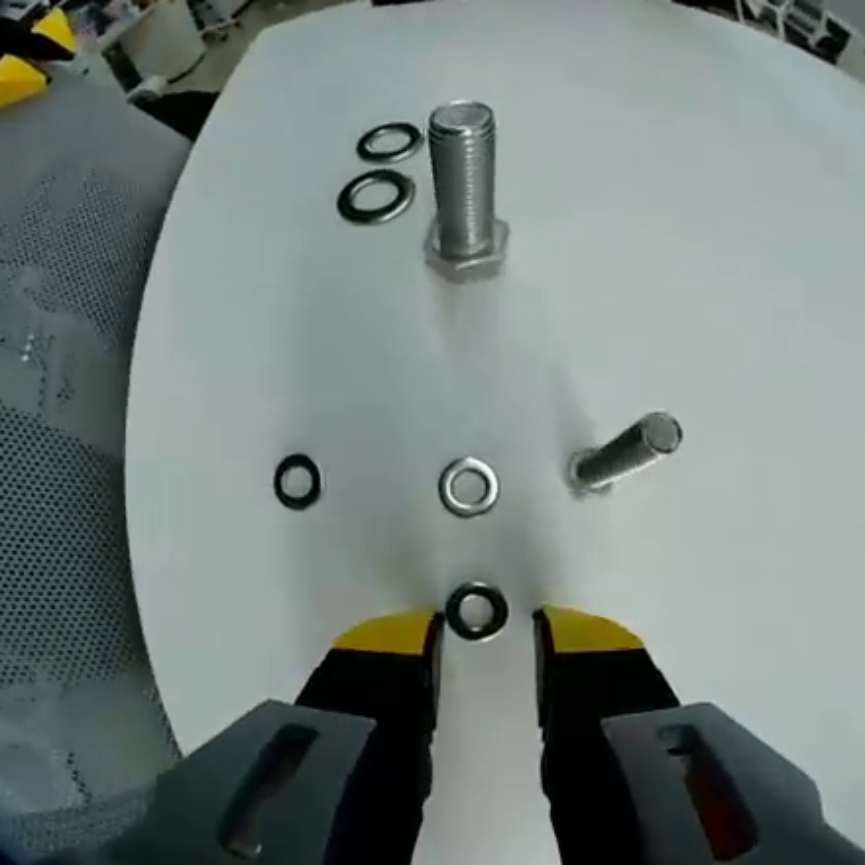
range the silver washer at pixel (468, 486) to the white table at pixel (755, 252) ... 7.1 inches
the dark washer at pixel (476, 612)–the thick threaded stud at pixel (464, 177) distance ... 5.3 inches
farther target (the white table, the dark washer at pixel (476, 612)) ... The white table
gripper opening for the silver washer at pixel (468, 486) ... 0.8 inches
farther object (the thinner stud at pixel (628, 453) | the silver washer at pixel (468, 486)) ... The silver washer
